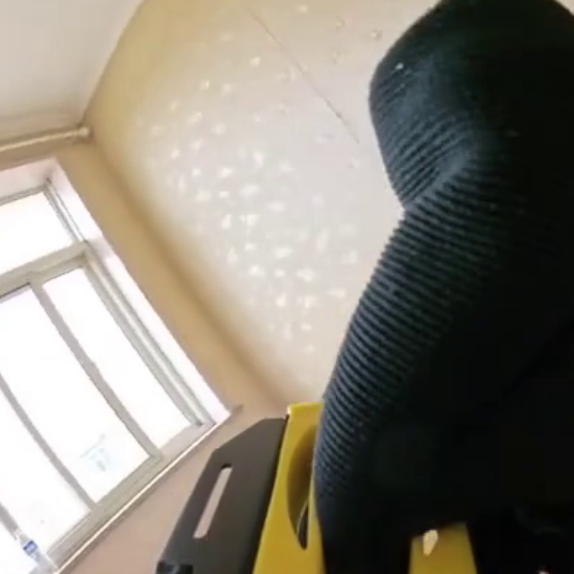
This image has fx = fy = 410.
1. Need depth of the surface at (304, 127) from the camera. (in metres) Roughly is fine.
Approx. 1.76 m.
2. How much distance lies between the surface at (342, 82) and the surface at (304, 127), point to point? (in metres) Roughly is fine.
Approx. 0.26 m.
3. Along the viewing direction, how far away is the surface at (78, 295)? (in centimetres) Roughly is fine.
Approx. 231 cm.
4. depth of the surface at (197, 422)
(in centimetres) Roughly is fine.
Approx. 226 cm.
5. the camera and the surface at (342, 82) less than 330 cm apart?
Yes.
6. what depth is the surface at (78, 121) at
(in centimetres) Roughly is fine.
Approx. 262 cm.
